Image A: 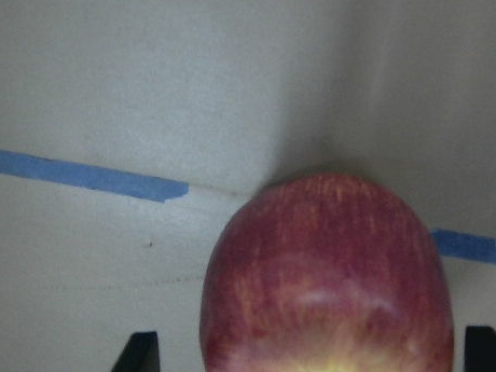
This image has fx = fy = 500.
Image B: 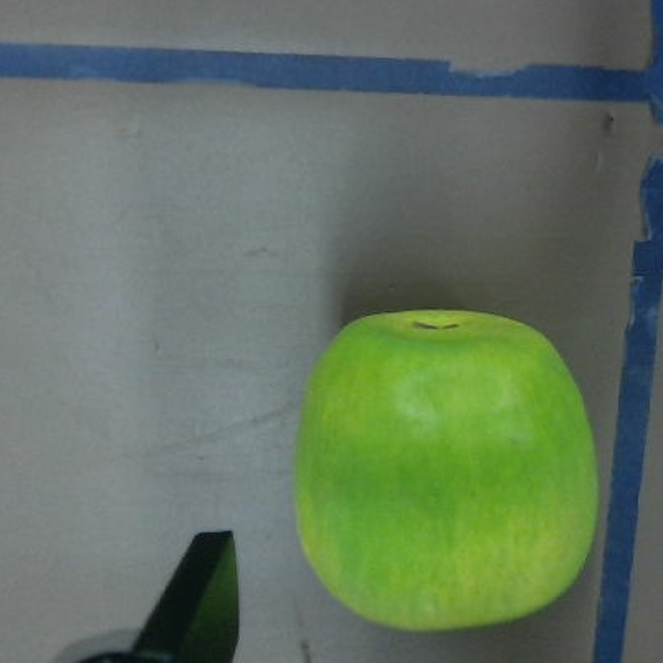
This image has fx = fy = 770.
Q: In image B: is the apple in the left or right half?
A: right
